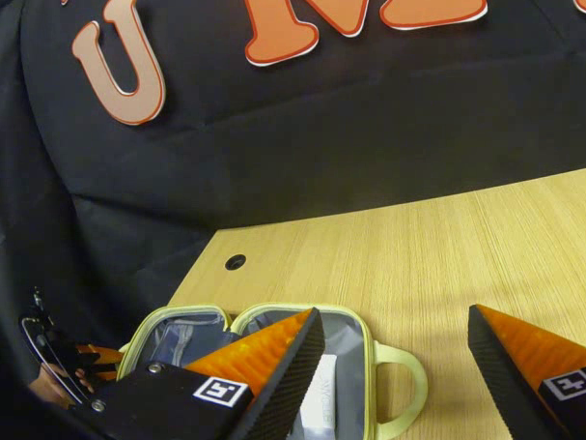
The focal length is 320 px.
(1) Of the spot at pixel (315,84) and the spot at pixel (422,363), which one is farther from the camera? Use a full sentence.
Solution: Given the spot at pixel (422,363) and the spot at pixel (315,84), the farther one from the lens is the spot at pixel (315,84).
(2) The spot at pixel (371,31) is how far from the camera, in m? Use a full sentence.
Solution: From where the picture was taken, the spot at pixel (371,31) is about 0.330 m away.
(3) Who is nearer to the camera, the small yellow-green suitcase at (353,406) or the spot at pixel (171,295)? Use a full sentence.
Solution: Of the spot at pixel (171,295) and the small yellow-green suitcase at (353,406), the one nearer the lens is the small yellow-green suitcase at (353,406).
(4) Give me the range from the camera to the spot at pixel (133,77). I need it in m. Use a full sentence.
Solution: The depth of the spot at pixel (133,77) is 0.472 m.
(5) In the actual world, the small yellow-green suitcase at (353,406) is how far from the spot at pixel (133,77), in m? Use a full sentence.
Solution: Between the small yellow-green suitcase at (353,406) and the spot at pixel (133,77), the distance is 0.665 m.
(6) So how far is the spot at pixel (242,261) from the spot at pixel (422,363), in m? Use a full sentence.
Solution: The spot at pixel (242,261) and the spot at pixel (422,363) sit about 0.423 m from each other.
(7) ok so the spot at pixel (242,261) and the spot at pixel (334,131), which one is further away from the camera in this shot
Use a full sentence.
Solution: Comparing how far the spot at pixel (242,261) and the spot at pixel (334,131) are from the camera, the farther is the spot at pixel (242,261).
